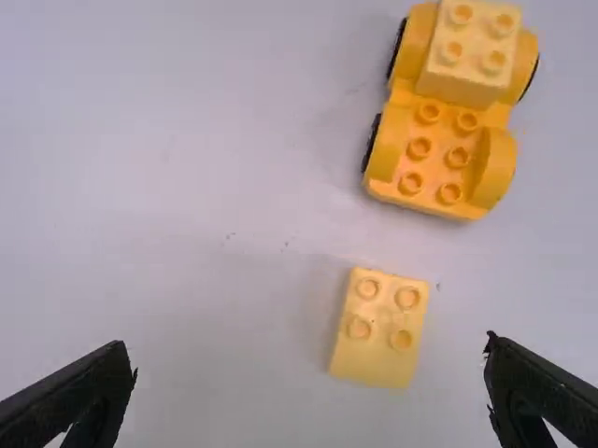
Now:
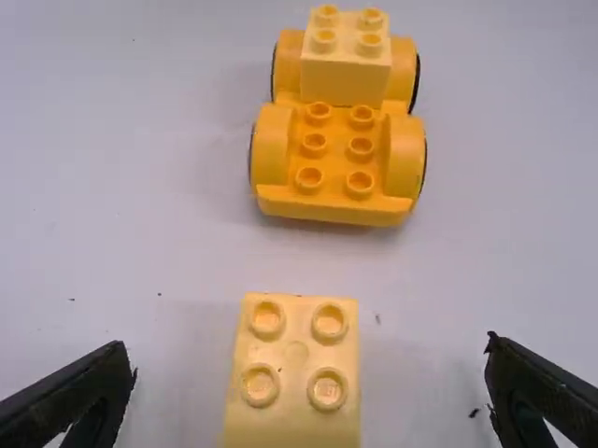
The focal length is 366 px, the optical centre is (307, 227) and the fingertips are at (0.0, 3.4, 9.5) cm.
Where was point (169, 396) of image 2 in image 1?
[292, 315]
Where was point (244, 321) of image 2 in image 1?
[352, 286]
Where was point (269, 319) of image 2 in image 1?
[369, 287]
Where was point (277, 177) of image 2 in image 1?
[387, 177]
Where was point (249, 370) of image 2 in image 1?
[353, 318]
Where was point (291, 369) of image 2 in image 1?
[379, 322]
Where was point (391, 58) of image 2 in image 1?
[510, 72]
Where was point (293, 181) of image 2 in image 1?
[399, 181]
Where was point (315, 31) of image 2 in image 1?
[445, 38]
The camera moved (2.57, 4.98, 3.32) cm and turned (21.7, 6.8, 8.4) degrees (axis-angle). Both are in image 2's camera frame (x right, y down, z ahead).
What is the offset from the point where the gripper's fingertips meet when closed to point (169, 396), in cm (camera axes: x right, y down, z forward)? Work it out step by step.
In image 1: (292, 315)
Lens distortion: small
With the camera's turn undone = (292, 315) rotated by (-21.7, -6.8, -8.4) degrees = (268, 492)
Shift in x = 268 - 169 = 99 px
Pixels from centre = 268 - 307 = -39 px
Depth = (focal length * move right - pixels from centre * move ahead) / shift = (366 * 2.57 - (-39) * 3.32) / 99 = (940.62 - (-129.48)) / 99 = 1070.1 / 99 = 10.8 cm
Right of the camera = (x - centre x) * depth / focal length = (169 - 307) * 10.8 / 366 = -4.1 cm
Down from the camera = (y - centre y) * depth / focal length = (396 - 227) * 10.8 / 366 = 5.0 cm
Offset = (right, down, depth) - fingertips = (-4.1, 5.0, 10.8) - (0.0, 3.4, 9.5) = (-4.1, 1.6, 1.3) cm
Would the fingertips close on that exact spot? no
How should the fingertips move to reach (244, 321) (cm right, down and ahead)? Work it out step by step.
In image 1: (352, 286)
Lens distortion: small
With the camera's turn undone = (352, 286) rotated by (-21.7, -6.8, -8.4) degrees = (332, 438)
Shift in y = 438 - 321 = 117 px
Pixels from centre = 438 - 227 = 211 px
Depth = (focal length * move down - pixels from centre * move ahead) / shift = (366 * 4.98 - 211 * 3.32) / 117 = (1822.68 - 700.52) / 117 = 1122.16 / 117 = 9.6 cm
Right of the camera = (x - centre x) * depth / focal length = (244 - 307) * 9.6 / 366 = -1.7 cm
Down from the camera = (y - centre y) * depth / focal length = (321 - 227) * 9.6 / 366 = 2.5 cm
Offset = (right, down, depth) - fingertips = (-1.7, 2.5, 9.6) - (0.0, 3.4, 9.5) = (-1.7, -0.9, 0.1) cm
Would the fingertips close on that exact spot? maybe
